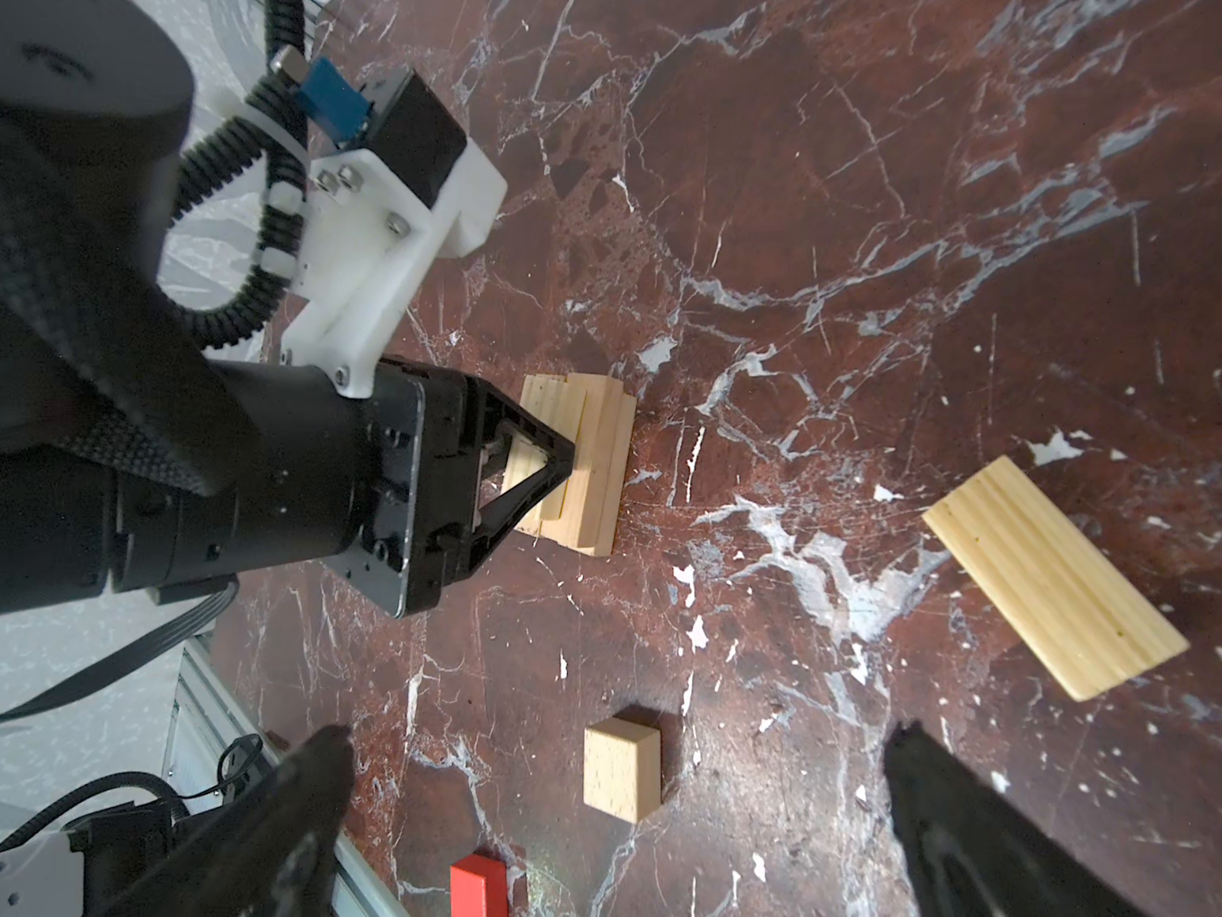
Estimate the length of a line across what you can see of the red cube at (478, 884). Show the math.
True size ≈ 3.3 cm
Edges: (450, 884), (508, 884)
Size in pixels = 508 - 450 = 58 px
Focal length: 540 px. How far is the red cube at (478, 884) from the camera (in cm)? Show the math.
Distance = focal length · true size / size in pixels = 540 · 3.3 / 58 = 30.7 cm
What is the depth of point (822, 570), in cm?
20.5
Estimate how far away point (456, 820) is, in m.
0.316
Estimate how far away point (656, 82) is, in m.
0.285
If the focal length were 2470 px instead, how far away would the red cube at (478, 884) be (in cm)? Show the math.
Distance = focal length · true size / size in pixels = 2470 · 3.3 / 58 = 140.5 cm
